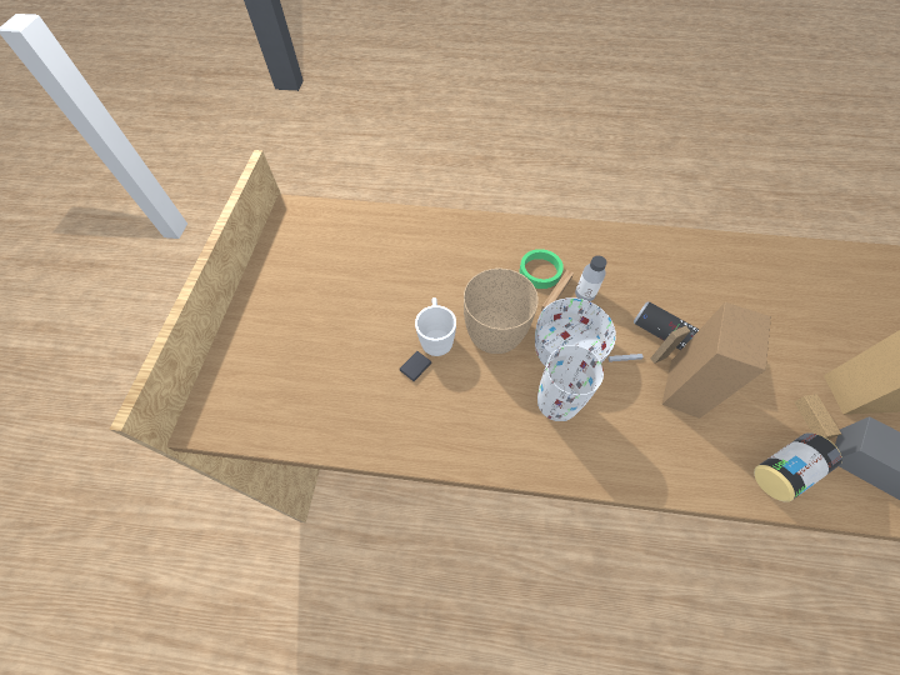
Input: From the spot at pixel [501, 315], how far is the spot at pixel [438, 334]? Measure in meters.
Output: 0.141
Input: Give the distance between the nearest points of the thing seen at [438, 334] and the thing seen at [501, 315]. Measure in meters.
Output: 0.017
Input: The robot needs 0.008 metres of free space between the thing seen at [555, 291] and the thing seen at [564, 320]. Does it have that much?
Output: yep
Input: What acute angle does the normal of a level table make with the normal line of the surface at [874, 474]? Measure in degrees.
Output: 90
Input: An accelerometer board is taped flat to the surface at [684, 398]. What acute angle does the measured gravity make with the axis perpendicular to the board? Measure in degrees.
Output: 90
